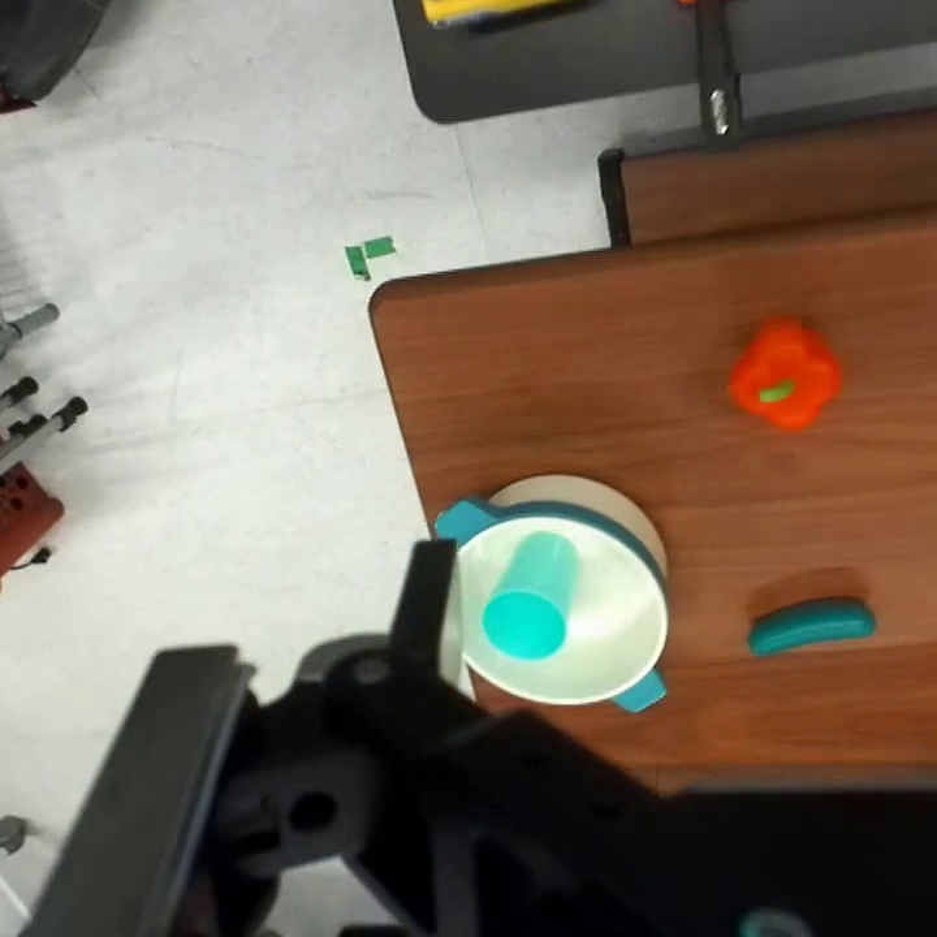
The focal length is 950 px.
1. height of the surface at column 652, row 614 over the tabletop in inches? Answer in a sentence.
It's 2.2 in up.
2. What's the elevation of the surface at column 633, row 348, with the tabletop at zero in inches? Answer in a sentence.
Its height is 0.0 in.
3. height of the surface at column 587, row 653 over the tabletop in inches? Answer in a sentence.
Its height is 1.7 in.
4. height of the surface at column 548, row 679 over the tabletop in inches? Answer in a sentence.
It's 1.9 in up.
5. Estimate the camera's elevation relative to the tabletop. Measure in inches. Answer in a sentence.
The camera is at 18.5 in.
